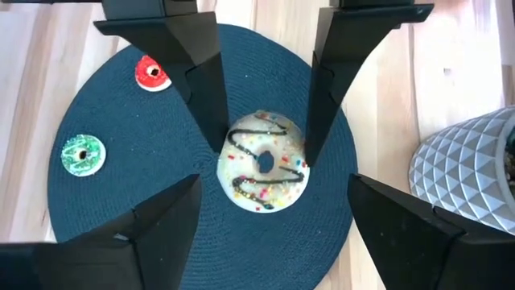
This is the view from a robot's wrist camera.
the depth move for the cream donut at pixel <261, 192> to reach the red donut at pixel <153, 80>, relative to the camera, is farther
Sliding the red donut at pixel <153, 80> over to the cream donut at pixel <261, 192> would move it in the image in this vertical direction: down.
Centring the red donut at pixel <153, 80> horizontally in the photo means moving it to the right.
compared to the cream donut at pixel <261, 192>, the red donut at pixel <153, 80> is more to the left in this shot.
